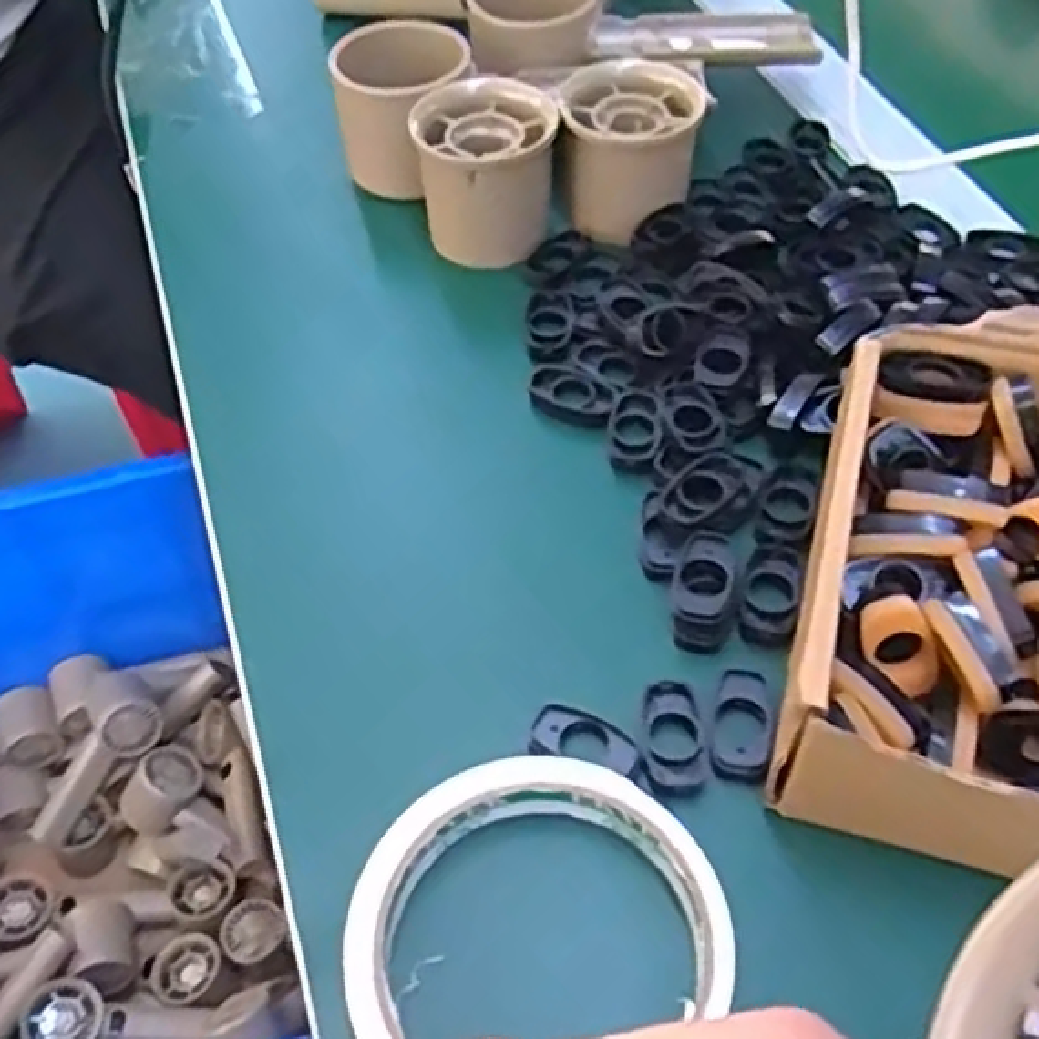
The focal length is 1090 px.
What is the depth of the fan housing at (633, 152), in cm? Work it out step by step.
Endpoints: (625, 59), (625, 245)
Real size ~ 7.7 cm
Size in the image = 245 - 59 = 186 px
Depth = focal length * real size / size in the image = 1090 * 7.7 / 186 = 45.1 cm
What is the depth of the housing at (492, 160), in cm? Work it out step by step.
Endpoints: (483, 75), (483, 269)
Real size ~ 8.0 cm
Size in the image = 269 - 75 = 194 px
Depth = focal length * real size / size in the image = 1090 * 8.0 / 194 = 44.9 cm
